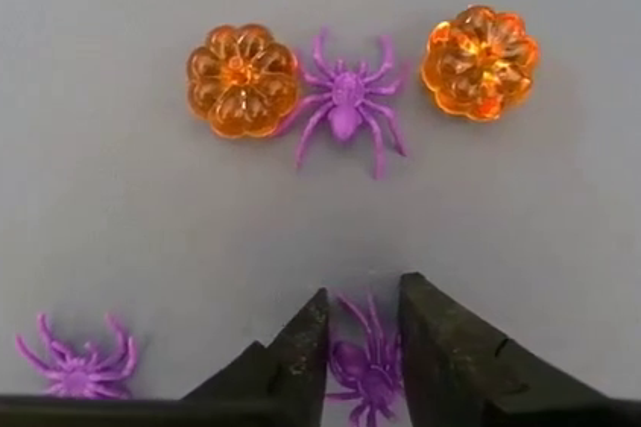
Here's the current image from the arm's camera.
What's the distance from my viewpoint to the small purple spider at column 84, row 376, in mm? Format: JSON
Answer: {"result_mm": 103}
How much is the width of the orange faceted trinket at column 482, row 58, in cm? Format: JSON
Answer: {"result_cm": 2.1}
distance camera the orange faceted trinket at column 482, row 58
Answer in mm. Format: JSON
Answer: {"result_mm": 97}
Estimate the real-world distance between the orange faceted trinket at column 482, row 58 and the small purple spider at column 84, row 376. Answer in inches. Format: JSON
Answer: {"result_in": 4.1}
